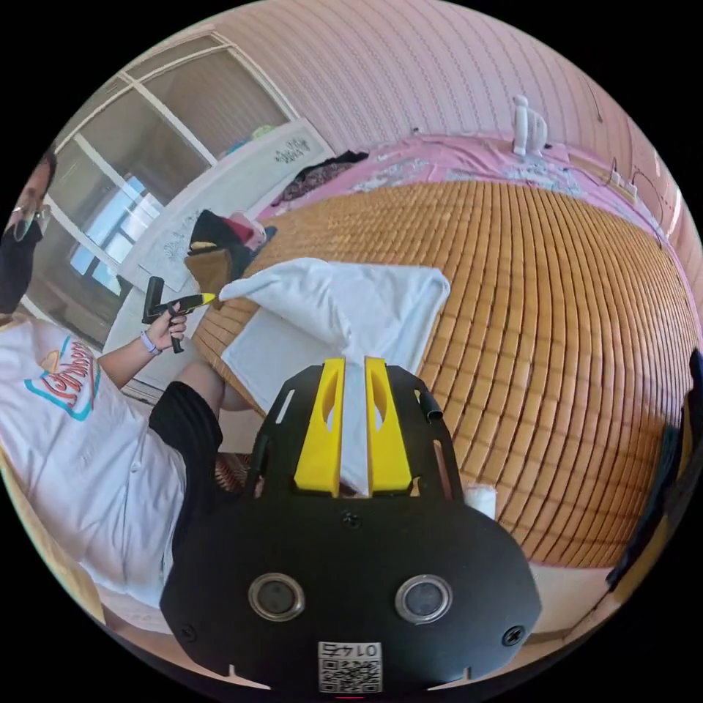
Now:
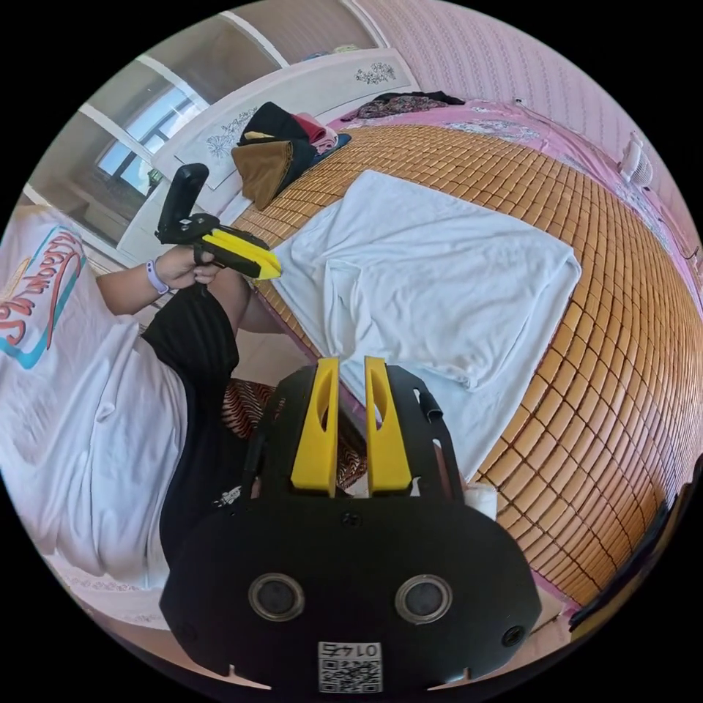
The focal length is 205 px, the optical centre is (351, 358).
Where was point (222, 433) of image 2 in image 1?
[215, 490]
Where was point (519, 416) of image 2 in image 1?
hidden
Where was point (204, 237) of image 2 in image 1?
moved
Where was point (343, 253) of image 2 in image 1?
[275, 340]
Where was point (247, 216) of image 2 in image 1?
[208, 316]
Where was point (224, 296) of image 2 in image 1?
[203, 389]
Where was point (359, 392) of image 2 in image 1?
hidden
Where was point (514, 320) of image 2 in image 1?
[390, 353]
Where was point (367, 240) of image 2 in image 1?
[290, 325]
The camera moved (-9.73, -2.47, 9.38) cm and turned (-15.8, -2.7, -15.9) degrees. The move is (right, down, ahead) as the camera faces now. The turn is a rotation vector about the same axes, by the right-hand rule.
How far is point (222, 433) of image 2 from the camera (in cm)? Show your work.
In image 1: (215, 490)
Lens distortion: too large to triangulate
Depth by eye ≈ 24.3 cm
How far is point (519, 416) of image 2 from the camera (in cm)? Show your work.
In image 1: hidden, so can't triangulate
Depth by eye ≈ 15.6 cm
